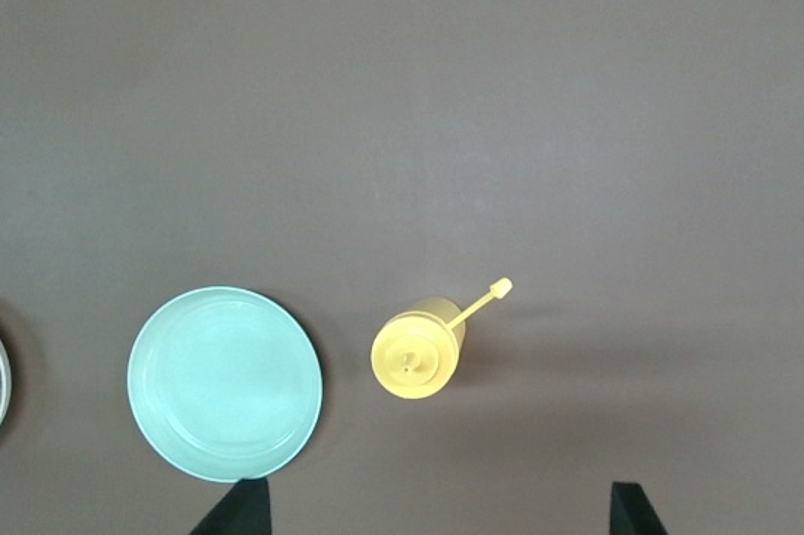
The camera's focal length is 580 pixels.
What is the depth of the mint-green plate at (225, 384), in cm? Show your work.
True size ≈ 19.5 cm
Edge pixels: (131, 400), (319, 367)
Size in the image = √((319 - 131)² + (400 - 367)²) = 191 px
Depth = focal length · true size / size in the image = 580 · 19.5 / 191 = 59.2 cm
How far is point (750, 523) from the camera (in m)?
0.585
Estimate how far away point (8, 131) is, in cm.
59.4
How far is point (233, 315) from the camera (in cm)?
58.6
